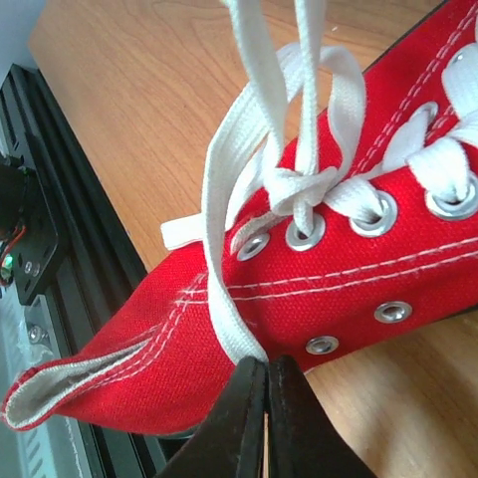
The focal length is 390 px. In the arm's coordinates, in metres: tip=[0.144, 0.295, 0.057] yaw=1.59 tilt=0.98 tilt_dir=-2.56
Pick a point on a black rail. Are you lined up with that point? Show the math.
Black rail: pixel (88, 221)
Where the gripper would land if it went straight down: (355, 376)
Offset right in the picture ≈ -0.204 m
Offset up in the picture ≈ 0.104 m
Picture right, in the arm's axes = (cos(yaw), sin(yaw)) = (cos(1.59), sin(1.59)) = (-0.019, 1.000)
Picture up, in the arm's axes = (-sin(yaw), cos(yaw)) = (-1.000, -0.019)
Move = offset right × picture right + offset up × picture up = -0.204 × (-0.019, 1.000) + 0.104 × (-1.000, -0.019) = (-0.100, -0.206) m
New position = tip + move = (0.144, 0.295) + (-0.100, -0.206) = (0.044, 0.089) m
Length of the move = √((-0.100)² + (-0.206)²) = 0.229 m
Lined up (within 0.02 m)? 0.229 ≥ 0.02, so no
